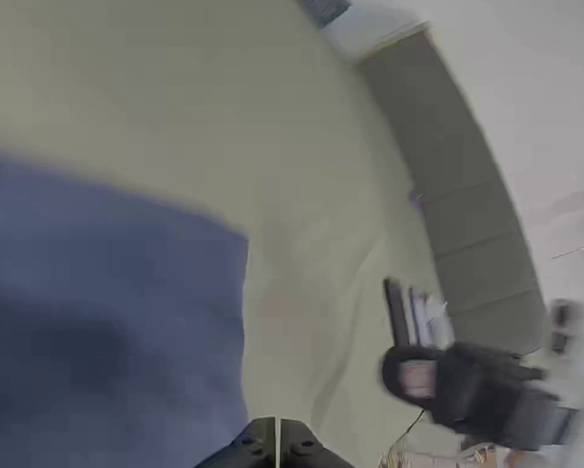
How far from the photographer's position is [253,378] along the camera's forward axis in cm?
24.9

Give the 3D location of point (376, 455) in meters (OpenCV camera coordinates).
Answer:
(0.116, 0.292, 0.382)

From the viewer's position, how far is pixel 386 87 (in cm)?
109.7

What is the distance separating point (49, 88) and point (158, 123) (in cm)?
9.7

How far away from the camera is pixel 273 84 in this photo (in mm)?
522

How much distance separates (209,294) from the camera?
243 millimetres

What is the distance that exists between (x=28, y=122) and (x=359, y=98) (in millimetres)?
1125

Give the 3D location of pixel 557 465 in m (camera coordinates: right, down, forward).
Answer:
(0.193, 0.156, 0.155)

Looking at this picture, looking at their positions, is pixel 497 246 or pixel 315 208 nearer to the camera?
pixel 315 208

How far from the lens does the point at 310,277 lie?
386 millimetres

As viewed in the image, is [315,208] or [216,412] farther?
[315,208]

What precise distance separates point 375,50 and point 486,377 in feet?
4.13

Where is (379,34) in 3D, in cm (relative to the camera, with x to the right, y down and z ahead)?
(34.6, -80.0, 119.6)

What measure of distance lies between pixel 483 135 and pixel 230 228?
3.149 ft

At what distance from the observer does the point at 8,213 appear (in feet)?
0.44

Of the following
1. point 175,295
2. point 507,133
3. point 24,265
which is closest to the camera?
point 24,265

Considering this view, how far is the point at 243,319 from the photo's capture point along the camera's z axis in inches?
10.39

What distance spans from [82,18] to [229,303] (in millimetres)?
275

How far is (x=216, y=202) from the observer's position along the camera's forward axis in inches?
11.42

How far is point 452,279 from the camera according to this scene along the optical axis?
887 mm

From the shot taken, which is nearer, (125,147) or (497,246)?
(125,147)

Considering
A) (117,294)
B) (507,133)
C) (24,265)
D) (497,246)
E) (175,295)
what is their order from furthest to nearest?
(507,133) → (497,246) → (175,295) → (117,294) → (24,265)

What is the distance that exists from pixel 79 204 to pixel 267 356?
18.8cm
